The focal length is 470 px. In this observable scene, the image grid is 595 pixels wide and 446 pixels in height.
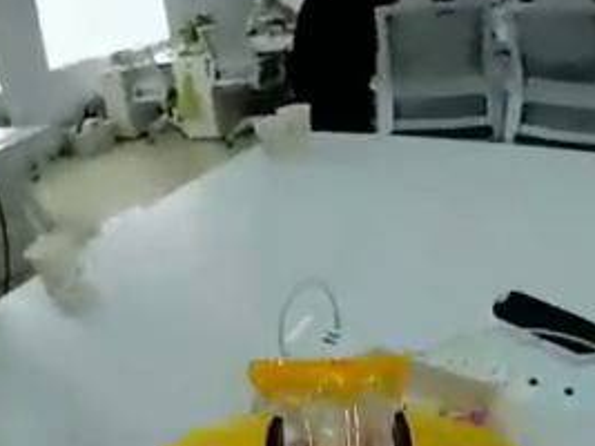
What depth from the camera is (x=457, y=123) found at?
1.727 meters

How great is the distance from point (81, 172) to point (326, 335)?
3.881 m

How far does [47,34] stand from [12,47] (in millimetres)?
427

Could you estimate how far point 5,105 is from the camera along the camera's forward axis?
12.680ft

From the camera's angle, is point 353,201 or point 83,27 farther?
point 83,27

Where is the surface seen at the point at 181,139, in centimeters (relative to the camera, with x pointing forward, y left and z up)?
(410.6, 104.8, 73.8)

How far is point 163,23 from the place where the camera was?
5.074 m

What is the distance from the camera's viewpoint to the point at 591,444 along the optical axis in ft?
0.903

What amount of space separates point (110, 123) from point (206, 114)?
1236 millimetres

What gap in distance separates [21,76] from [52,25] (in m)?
0.625

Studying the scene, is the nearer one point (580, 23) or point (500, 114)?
point (580, 23)

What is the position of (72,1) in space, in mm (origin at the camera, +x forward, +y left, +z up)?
(4160, 2421, 2270)

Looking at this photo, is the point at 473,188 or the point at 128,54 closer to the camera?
the point at 473,188

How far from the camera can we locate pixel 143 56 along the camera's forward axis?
13.948 ft

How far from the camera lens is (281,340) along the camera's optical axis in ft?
1.519

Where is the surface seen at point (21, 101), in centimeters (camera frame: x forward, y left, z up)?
(398.7, 276.3, 114.7)

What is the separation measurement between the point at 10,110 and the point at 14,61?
19.04 inches

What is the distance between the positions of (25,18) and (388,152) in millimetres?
4526

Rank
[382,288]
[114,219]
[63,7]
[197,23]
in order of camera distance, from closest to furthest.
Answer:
1. [382,288]
2. [114,219]
3. [197,23]
4. [63,7]

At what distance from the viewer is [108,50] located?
462.7cm

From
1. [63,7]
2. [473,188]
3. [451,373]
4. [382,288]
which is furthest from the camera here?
[63,7]

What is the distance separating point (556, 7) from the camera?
125.6 cm

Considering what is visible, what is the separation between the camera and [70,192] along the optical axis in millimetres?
3333
